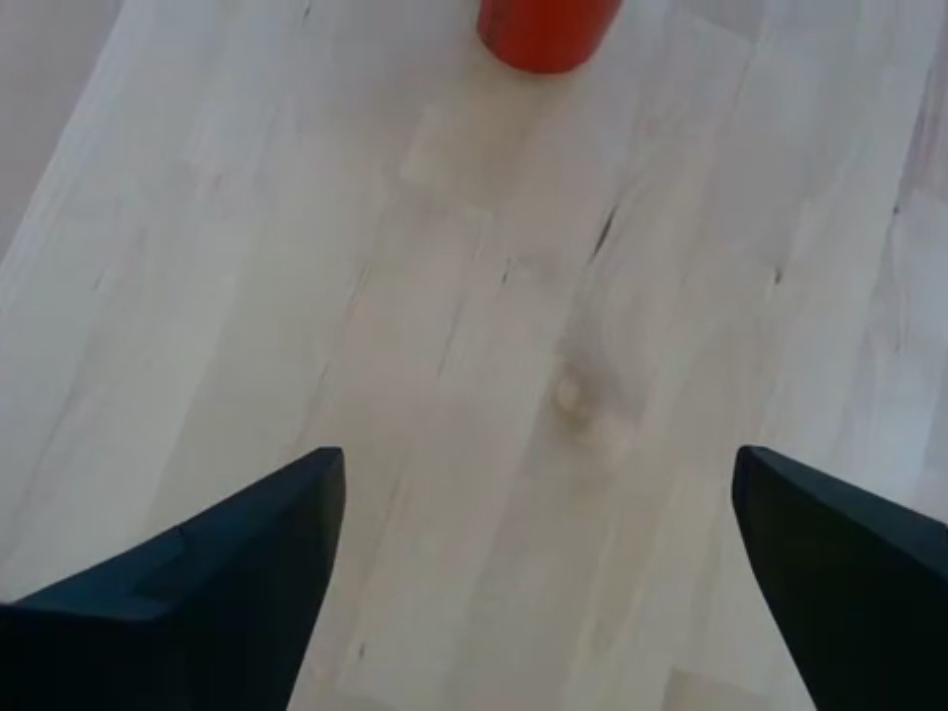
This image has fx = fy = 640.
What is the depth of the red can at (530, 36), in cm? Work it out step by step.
Real size ≈ 5.6 cm
Endpoints: (480, 36), (603, 36)
Size in pixels = 603 - 480 = 123 px
Distance from the camera = focal length × real size / size in pixels = 640 × 5.6 / 123 = 29.1 cm
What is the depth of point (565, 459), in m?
0.286
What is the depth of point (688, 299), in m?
0.301
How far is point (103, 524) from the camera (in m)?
0.259
